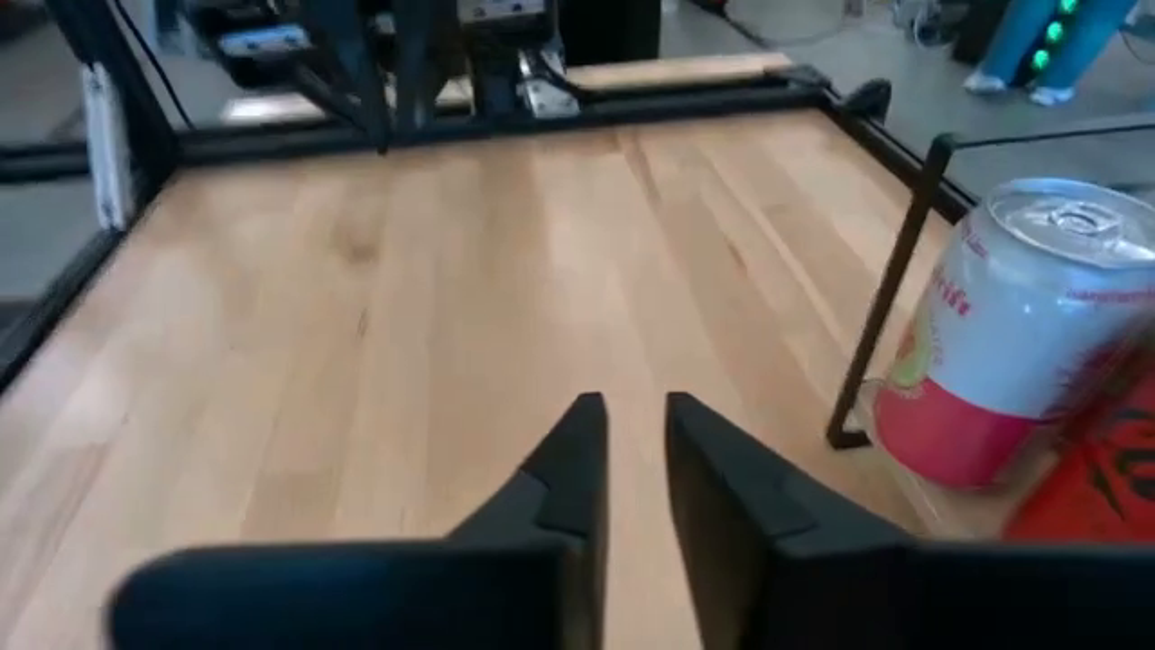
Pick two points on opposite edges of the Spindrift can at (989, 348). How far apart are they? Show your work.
Real size ≈ 12.7 cm
Edge pixels: (898, 460), (1118, 194)
Apparent size = √((1118 - 898)² + (460 - 194)²) = 345 px
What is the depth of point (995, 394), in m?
0.209
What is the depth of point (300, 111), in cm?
66.2
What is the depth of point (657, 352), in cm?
38.5
